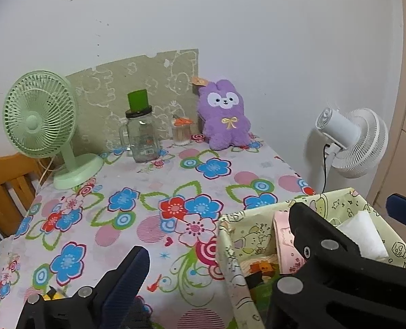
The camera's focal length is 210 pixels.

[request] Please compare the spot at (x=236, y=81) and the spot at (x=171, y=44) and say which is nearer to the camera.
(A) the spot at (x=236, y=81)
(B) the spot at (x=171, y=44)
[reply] B
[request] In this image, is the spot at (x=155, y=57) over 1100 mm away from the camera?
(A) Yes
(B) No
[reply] B
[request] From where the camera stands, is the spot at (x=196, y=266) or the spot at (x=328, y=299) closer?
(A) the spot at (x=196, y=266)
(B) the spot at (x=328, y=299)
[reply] B
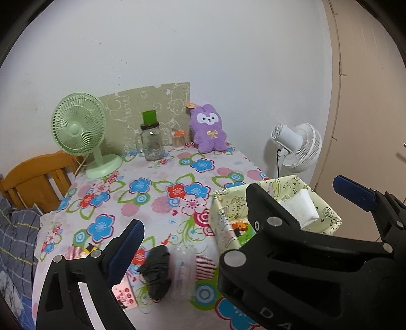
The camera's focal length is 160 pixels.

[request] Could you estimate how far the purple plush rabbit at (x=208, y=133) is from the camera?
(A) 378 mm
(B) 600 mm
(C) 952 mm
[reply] B
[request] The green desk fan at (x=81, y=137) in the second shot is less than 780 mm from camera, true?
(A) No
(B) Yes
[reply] B
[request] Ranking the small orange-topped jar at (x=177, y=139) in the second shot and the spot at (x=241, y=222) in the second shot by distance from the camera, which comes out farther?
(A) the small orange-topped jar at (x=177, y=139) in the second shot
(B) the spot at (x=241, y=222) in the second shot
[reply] A
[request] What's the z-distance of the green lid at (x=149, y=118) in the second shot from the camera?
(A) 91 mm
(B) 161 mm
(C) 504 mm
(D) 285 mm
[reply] C
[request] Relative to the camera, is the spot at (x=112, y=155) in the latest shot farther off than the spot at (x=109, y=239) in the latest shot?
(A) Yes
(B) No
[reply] A
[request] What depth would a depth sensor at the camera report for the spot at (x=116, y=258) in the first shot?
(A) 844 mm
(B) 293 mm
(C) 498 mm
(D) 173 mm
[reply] B
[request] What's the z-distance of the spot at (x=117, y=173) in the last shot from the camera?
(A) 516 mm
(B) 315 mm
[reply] A
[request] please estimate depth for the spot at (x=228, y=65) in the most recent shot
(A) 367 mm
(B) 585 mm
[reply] B
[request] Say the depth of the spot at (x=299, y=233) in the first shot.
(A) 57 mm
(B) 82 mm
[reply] B
